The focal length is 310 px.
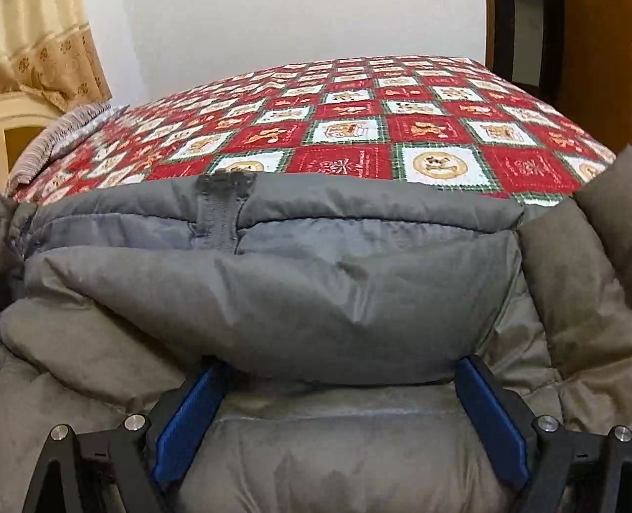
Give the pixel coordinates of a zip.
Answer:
[223, 211]

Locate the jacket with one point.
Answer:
(337, 290)

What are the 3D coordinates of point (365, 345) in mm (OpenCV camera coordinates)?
(16, 29, 94)

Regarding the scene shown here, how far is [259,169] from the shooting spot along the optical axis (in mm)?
290

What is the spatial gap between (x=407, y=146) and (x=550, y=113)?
34.9 cm

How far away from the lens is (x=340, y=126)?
0.34 m

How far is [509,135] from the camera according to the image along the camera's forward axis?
290 mm

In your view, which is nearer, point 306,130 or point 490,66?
point 306,130

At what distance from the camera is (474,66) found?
0.71 meters

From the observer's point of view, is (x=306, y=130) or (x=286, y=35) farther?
(x=286, y=35)

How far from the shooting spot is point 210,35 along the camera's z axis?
1.56 m

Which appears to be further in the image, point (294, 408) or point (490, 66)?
point (490, 66)

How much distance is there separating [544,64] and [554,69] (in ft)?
0.78

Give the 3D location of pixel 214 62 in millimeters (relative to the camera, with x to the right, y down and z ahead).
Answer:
(-719, -1331, 1696)

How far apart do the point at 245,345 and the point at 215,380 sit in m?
0.02

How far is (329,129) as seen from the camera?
336mm

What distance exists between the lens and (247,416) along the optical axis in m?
0.09

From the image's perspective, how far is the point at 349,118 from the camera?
1.205ft

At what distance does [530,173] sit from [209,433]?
1.010 ft
